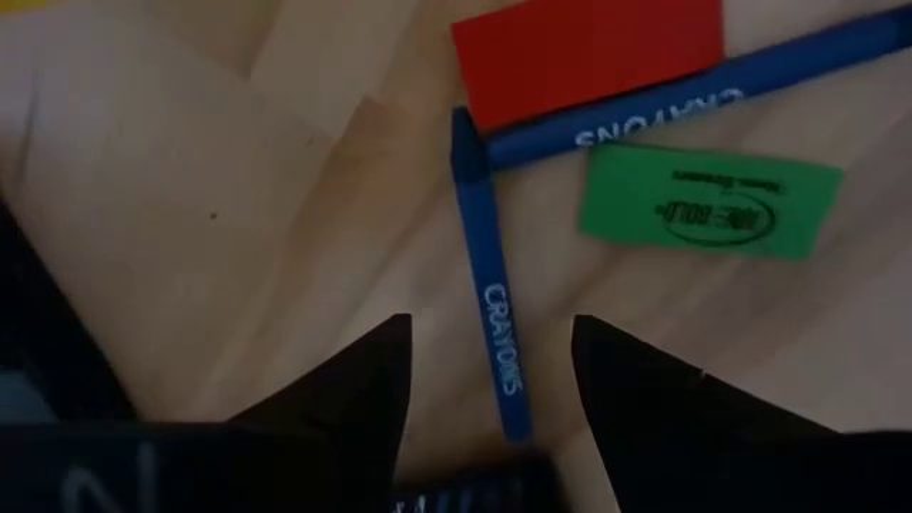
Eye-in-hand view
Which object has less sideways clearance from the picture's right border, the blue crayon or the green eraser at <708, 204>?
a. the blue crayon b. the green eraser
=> b
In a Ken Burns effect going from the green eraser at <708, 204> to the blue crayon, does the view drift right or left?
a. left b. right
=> a
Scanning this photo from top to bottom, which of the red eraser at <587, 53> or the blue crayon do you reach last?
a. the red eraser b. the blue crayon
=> b
